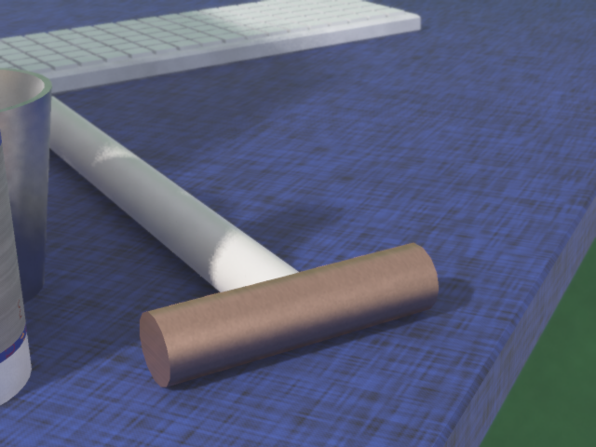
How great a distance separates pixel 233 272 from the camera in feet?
1.34

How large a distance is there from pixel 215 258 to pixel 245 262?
0.02 m

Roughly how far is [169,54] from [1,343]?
444mm

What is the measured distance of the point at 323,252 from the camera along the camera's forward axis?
47.5 centimetres

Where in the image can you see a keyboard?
(197, 40)

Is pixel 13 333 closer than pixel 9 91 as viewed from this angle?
Yes

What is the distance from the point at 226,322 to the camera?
1.208 feet

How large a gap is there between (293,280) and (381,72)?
0.41m

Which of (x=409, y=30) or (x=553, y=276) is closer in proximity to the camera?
(x=553, y=276)

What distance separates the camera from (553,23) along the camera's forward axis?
90.5 cm

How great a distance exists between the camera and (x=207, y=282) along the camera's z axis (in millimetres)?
449

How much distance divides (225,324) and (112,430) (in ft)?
0.17

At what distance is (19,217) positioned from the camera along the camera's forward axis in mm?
416

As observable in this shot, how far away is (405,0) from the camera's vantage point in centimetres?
101.5

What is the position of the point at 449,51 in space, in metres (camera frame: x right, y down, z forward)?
(0.115, -0.130, 0.820)

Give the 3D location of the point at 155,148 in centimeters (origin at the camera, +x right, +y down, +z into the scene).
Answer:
(-8.2, -4.3, 61.7)

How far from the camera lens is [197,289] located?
44.3 cm

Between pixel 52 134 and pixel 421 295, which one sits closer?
pixel 421 295
